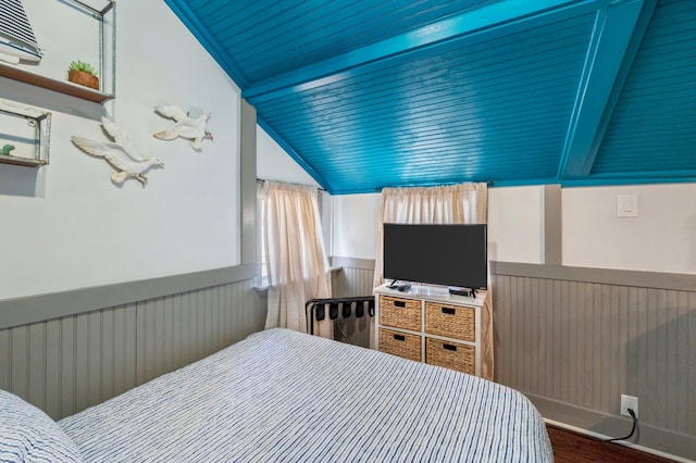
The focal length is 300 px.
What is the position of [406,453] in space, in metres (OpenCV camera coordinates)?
(0.18, 0.70, 0.93)

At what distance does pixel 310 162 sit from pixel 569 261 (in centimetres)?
219

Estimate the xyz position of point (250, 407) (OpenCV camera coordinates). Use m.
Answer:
(-0.38, 0.69, 1.17)

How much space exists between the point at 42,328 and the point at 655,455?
11.0ft

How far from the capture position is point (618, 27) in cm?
120

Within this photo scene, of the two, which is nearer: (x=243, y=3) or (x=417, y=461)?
(x=417, y=461)

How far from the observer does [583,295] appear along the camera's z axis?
2051 millimetres

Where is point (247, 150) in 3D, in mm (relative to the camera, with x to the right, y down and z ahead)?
(-718, -578, 2115)

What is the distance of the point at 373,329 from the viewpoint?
2672mm

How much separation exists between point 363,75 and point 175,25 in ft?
3.62

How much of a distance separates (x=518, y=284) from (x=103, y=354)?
102 inches

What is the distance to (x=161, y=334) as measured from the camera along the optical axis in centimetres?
161

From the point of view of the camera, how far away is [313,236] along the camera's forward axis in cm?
268

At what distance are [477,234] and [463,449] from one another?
4.81ft

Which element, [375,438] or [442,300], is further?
[442,300]

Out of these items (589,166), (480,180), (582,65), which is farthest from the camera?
(480,180)

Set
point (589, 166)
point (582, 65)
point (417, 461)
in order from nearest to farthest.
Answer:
1. point (417, 461)
2. point (582, 65)
3. point (589, 166)

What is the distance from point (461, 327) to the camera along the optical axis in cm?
202

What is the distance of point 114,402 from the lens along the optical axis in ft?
3.89

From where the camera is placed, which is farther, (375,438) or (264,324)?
(264,324)

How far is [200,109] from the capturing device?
1.82 meters

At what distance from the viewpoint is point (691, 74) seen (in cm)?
136

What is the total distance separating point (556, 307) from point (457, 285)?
2.35ft
